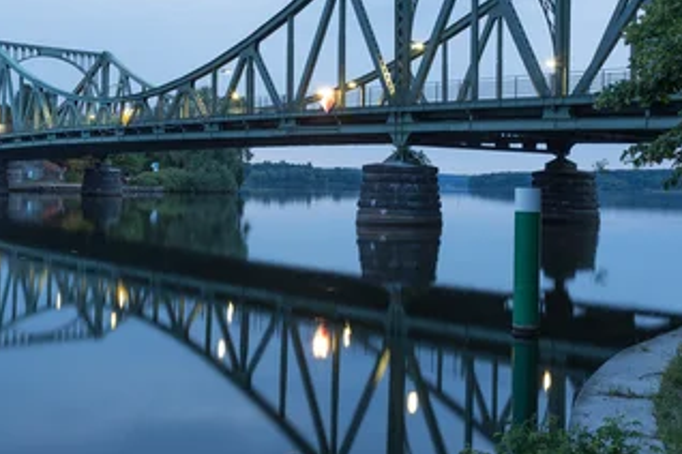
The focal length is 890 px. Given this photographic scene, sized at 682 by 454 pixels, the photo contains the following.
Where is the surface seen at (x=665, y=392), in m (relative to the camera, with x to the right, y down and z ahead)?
(3.05, 1.55, 8.73)

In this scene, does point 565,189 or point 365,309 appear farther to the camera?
point 565,189

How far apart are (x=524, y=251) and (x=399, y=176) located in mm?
26980

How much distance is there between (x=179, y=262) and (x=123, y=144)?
38.7 metres

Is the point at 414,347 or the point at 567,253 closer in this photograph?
the point at 414,347

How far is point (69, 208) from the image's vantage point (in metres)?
67.5

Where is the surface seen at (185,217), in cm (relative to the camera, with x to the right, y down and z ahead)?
(-1046, -66, 5940)

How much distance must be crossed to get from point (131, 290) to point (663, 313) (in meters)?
12.7

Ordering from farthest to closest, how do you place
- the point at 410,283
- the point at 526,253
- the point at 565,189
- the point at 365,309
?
the point at 565,189
the point at 410,283
the point at 365,309
the point at 526,253

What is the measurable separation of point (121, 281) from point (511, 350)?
519 inches

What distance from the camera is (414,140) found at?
1705 inches

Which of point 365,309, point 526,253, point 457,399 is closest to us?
point 457,399

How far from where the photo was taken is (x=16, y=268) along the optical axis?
90.0 feet

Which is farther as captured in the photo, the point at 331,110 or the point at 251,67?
the point at 251,67

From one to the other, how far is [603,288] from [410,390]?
1368 cm

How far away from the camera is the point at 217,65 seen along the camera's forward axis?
6510 centimetres

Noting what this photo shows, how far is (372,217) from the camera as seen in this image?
136 feet

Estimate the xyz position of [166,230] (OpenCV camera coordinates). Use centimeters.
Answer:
(-901, 16, 4550)

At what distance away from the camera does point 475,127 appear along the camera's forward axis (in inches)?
1518

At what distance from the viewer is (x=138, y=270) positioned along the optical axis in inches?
1062

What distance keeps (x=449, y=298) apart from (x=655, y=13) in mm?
11395

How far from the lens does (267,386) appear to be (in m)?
12.5

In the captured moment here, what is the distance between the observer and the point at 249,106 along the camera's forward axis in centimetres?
5661
